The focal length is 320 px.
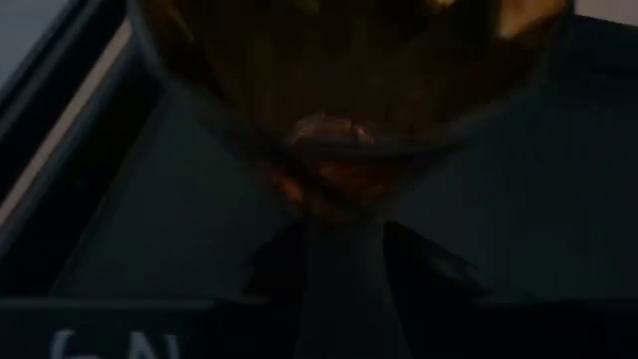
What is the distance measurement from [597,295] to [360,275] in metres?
0.10

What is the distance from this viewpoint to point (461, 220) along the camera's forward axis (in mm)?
142

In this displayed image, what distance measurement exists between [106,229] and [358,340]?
0.12 metres

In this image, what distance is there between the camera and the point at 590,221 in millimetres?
142

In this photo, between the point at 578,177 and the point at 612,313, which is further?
the point at 578,177

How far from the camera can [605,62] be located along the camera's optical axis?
0.17 m

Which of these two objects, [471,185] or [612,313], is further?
[471,185]

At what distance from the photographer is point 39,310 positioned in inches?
1.32

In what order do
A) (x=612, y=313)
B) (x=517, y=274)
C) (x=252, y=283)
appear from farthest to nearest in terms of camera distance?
1. (x=517, y=274)
2. (x=252, y=283)
3. (x=612, y=313)

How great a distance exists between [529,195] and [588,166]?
0.113 ft

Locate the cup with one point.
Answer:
(339, 110)

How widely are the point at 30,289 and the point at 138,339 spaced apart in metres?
0.14

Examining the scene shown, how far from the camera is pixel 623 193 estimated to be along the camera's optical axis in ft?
0.48

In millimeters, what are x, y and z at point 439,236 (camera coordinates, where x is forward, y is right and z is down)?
(140, 51, 23)

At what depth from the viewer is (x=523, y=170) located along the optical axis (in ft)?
0.49

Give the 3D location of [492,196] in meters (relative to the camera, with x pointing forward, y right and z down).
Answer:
(0.146, 0.078, 0.006)

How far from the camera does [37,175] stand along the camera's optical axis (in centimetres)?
14.5

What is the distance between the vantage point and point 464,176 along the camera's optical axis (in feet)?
0.49
